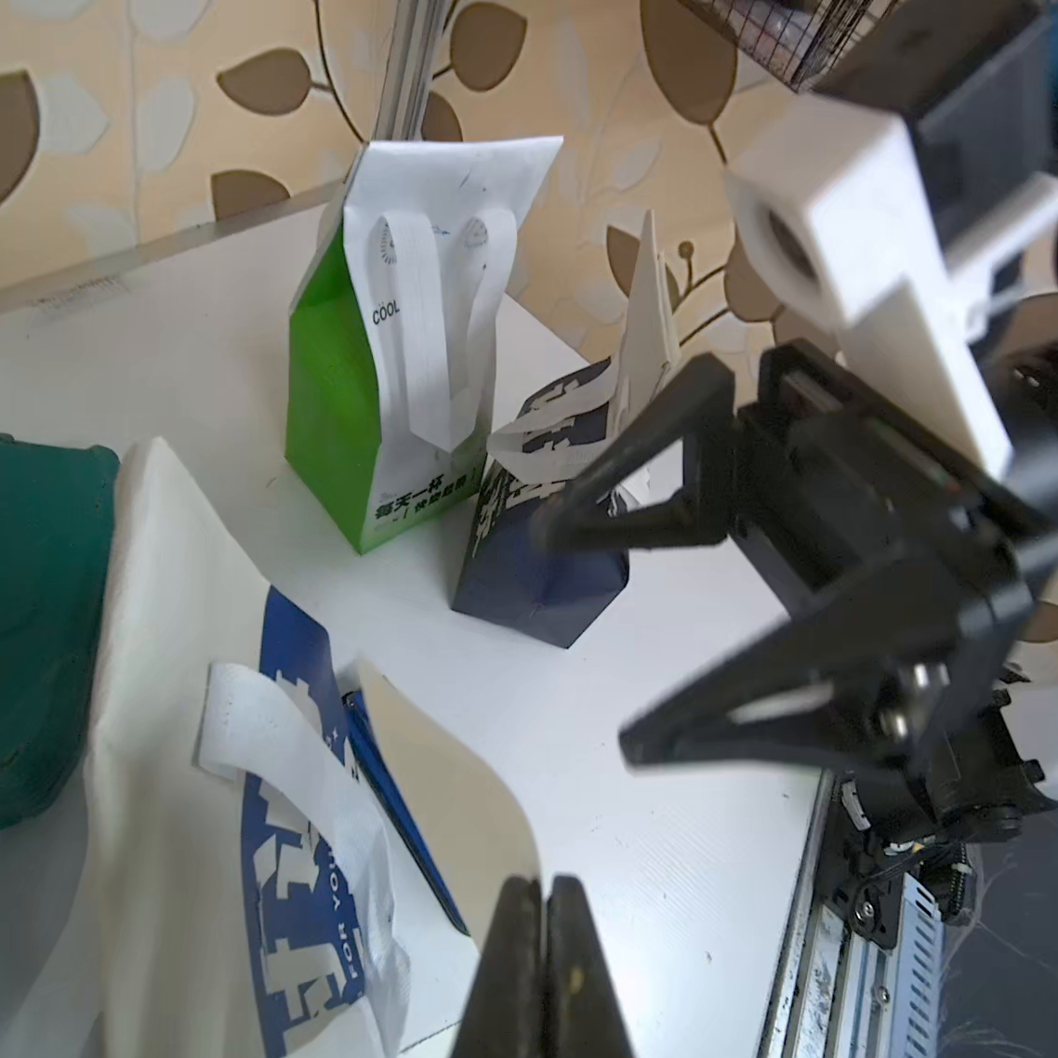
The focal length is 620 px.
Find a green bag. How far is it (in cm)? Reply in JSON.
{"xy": [393, 311], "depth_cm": 32.7}
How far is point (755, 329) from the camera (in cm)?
67.6
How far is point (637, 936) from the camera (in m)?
0.403
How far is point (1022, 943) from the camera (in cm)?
52.5
